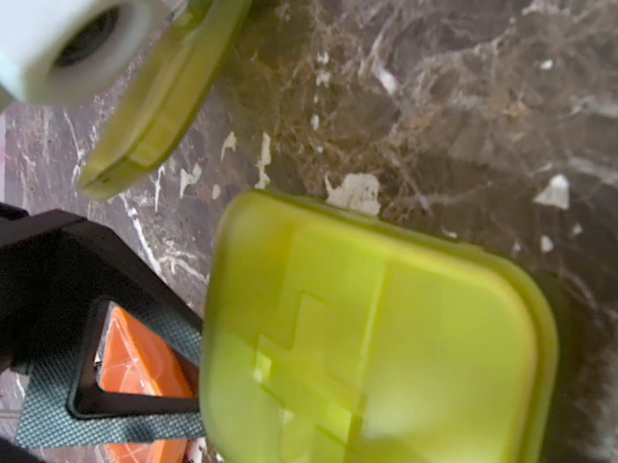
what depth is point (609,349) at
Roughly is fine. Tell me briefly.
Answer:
Point (609,349) sits about 3 inches away.
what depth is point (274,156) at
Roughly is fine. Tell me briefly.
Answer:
Point (274,156) sits about 7 inches away.
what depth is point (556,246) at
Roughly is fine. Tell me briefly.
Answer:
Point (556,246) sits about 3 inches away.
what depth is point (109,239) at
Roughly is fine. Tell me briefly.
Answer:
Point (109,239) sits about 7 inches away.
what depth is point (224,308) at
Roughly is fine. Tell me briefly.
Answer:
Point (224,308) sits about 5 inches away.
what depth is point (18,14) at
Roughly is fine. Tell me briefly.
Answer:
Point (18,14) sits about 4 inches away.
